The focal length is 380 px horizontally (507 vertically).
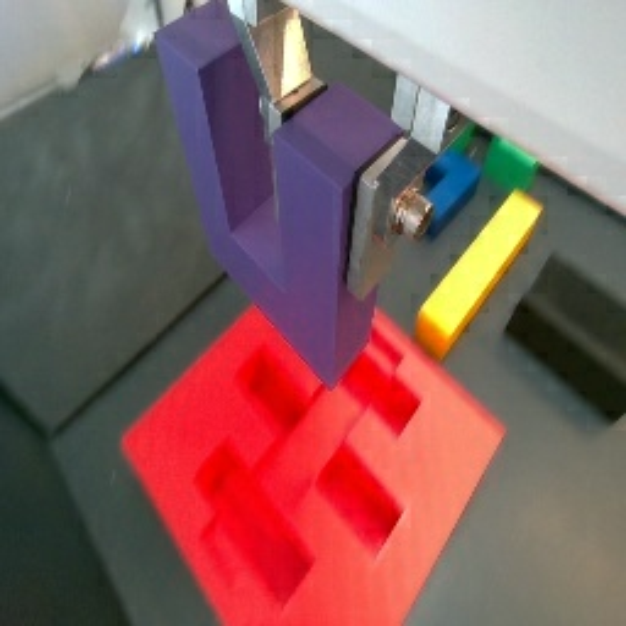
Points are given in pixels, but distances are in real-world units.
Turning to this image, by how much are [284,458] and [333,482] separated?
54mm

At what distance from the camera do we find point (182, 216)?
1.427ft

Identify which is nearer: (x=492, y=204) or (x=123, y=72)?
(x=123, y=72)

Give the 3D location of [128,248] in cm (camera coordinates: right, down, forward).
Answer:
(-18.9, -5.4, 40.6)

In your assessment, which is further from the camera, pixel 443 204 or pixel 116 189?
pixel 443 204

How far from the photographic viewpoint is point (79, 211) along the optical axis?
0.379m

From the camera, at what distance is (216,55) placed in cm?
14.4

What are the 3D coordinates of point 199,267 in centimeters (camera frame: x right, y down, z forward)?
(-12.4, -4.2, 44.8)

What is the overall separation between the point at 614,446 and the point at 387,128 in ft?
1.284

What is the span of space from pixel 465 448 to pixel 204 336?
0.281m

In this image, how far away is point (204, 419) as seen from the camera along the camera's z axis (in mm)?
330

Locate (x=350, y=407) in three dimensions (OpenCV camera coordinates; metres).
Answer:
(0.040, 0.061, 0.342)

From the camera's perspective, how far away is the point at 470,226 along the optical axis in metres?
0.502

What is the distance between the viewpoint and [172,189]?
1.401 feet

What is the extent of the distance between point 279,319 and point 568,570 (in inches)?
12.12

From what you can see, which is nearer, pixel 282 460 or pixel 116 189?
pixel 282 460

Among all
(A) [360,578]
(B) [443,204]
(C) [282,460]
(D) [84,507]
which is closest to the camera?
(A) [360,578]

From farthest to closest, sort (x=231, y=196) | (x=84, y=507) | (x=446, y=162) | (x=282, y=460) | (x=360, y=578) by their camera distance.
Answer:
(x=446, y=162) > (x=84, y=507) > (x=282, y=460) > (x=360, y=578) > (x=231, y=196)

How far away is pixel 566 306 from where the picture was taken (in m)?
0.426

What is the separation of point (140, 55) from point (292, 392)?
305 mm

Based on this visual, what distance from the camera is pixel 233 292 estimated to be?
18.14 inches

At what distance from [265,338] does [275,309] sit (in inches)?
6.84

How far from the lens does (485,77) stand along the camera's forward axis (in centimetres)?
6.6
